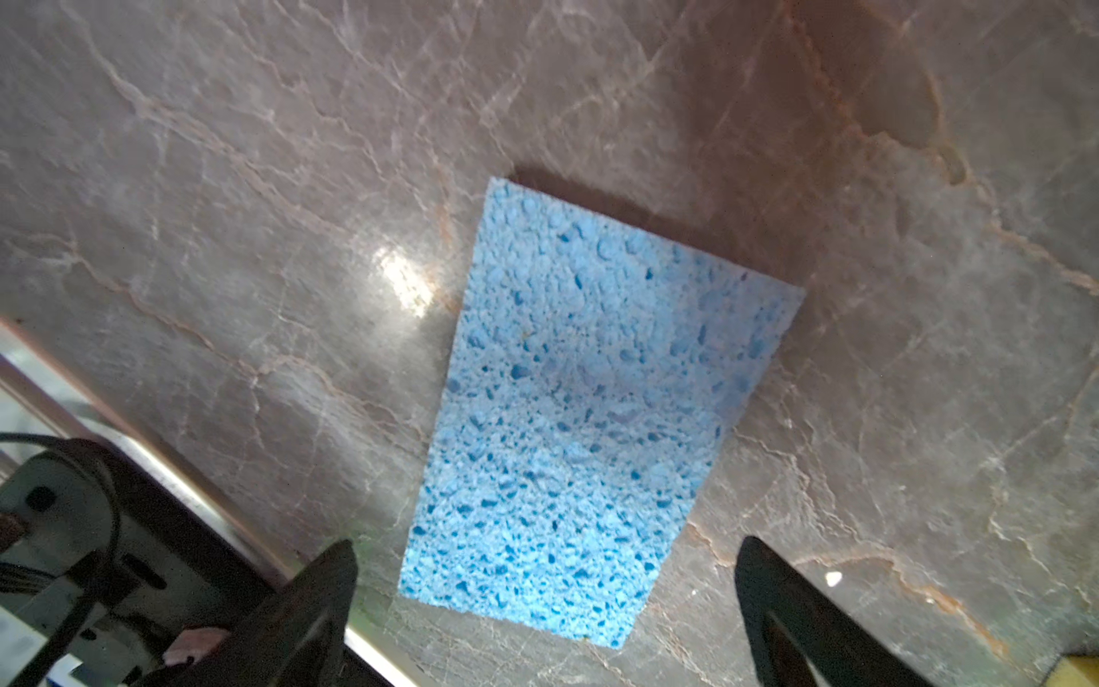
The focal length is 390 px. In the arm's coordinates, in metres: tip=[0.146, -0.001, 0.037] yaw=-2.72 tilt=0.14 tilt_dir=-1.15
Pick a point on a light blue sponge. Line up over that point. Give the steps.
Light blue sponge: at (585, 410)
Spot straight below the gripper: (546, 510)
Error right in the image ≈ 0.010 m
Error up in the image ≈ 0.030 m
Image right, in the arm's axes = (cos(yaw), sin(yaw)) = (cos(-2.72), sin(-2.72)) = (-0.912, -0.409)
Image up, in the arm's axes = (-sin(yaw), cos(yaw)) = (0.409, -0.912)
Move = error right * image right + error up * image up = 0.010 * (-0.912, -0.409) + 0.030 * (0.409, -0.912) = (0.003, -0.031) m
New position = tip + move = (0.146, -0.001) + (0.003, -0.031) = (0.149, -0.032) m
Length of the move = sqrt(0.003^2 + (-0.031)^2) = 0.031 m
Lined up already (within 0.02 m)? 0.031 >= 0.02, so no
